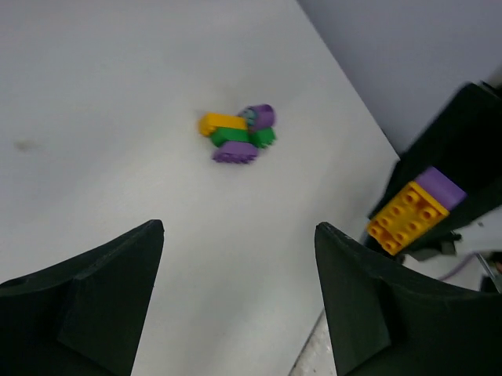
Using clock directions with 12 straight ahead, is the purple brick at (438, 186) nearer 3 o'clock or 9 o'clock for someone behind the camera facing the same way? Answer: 3 o'clock
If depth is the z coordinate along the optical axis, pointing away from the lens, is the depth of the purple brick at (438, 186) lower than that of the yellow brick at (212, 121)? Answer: yes
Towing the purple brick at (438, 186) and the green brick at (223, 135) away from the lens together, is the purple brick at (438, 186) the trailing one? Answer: yes
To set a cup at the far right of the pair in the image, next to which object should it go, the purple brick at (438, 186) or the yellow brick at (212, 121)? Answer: the purple brick
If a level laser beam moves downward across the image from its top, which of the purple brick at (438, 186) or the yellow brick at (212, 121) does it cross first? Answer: the yellow brick
